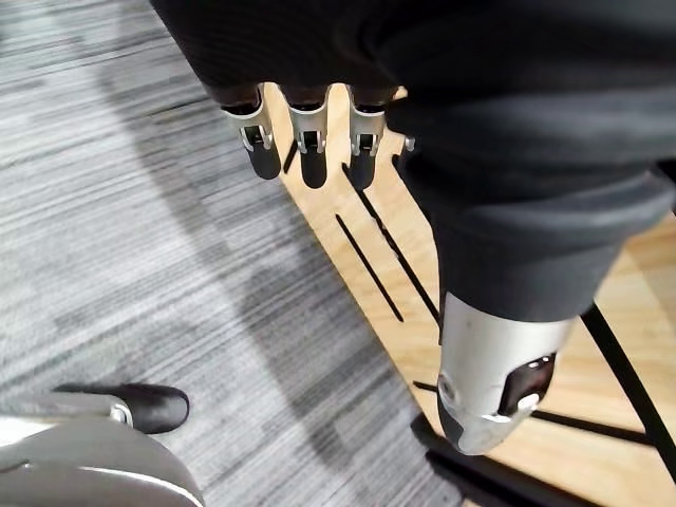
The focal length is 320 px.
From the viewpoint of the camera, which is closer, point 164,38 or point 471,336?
point 471,336

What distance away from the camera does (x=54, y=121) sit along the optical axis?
549 millimetres

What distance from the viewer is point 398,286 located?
0.49m

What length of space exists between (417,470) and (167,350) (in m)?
0.55

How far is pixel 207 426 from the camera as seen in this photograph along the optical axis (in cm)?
53.8

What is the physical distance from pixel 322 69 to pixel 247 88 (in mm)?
36

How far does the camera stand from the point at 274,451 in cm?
57.1

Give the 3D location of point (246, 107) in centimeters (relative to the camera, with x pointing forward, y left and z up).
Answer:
(12.7, 4.0, 6.2)

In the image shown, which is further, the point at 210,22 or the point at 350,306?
the point at 350,306

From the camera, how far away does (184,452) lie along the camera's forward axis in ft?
1.69

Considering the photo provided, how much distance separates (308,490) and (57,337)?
1.579 feet

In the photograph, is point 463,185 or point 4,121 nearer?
point 463,185

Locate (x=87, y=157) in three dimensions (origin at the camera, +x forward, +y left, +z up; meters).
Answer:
(0.553, 0.449, 0.181)

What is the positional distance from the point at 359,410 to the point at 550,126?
0.68 meters

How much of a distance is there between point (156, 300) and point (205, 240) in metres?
0.13

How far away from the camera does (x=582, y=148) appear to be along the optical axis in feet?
0.16

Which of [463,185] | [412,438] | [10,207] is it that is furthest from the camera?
[412,438]

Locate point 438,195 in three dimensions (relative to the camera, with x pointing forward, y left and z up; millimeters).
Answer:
(66, -19, 14)

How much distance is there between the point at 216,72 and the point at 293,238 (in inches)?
22.75

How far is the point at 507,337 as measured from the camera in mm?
77

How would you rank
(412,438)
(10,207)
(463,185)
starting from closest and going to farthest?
(463,185)
(10,207)
(412,438)

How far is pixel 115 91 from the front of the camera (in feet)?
1.97

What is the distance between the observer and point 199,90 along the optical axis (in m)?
0.66
